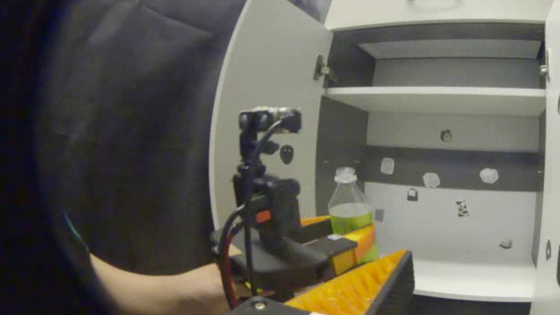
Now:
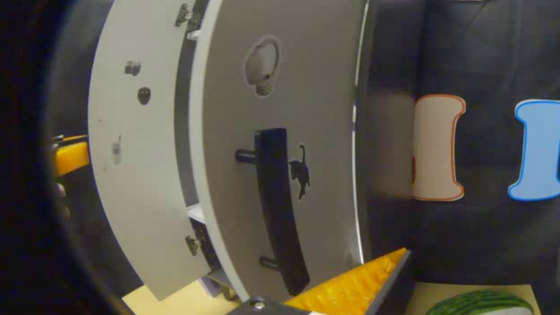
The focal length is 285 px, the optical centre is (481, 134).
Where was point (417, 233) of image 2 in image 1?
hidden
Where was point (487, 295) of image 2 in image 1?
out of view
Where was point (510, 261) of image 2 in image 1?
out of view
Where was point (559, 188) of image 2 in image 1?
out of view
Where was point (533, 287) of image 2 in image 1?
out of view
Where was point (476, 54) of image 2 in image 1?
out of view
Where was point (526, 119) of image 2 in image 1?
out of view
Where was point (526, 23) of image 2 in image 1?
out of view
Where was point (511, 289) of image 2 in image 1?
out of view
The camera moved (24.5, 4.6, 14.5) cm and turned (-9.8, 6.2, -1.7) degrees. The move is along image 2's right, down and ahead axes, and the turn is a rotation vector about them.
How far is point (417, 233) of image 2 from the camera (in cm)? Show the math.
Match in image 1: hidden, so can't triangulate
Depth ≈ 75.2 cm
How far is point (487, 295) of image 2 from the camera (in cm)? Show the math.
Match in image 1: out of view, so can't triangulate
Depth ≈ 61.3 cm
